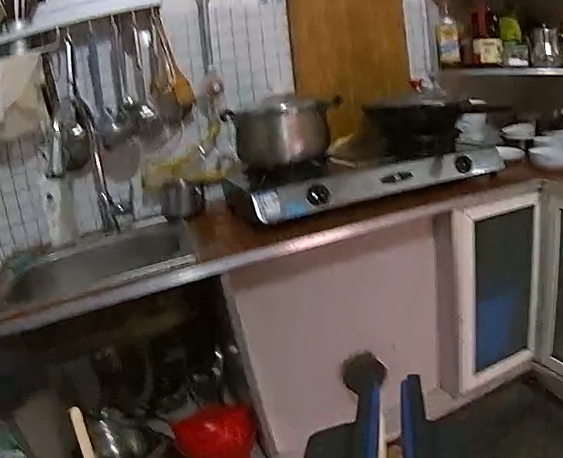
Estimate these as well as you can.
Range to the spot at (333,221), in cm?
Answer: about 106.5 cm
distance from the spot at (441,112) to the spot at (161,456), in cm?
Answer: about 115.8 cm
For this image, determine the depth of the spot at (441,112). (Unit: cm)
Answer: about 121.8 cm
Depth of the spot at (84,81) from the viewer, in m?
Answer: about 1.271 m
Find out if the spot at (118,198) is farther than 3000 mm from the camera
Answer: nope
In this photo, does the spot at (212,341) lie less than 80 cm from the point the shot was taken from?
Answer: nope
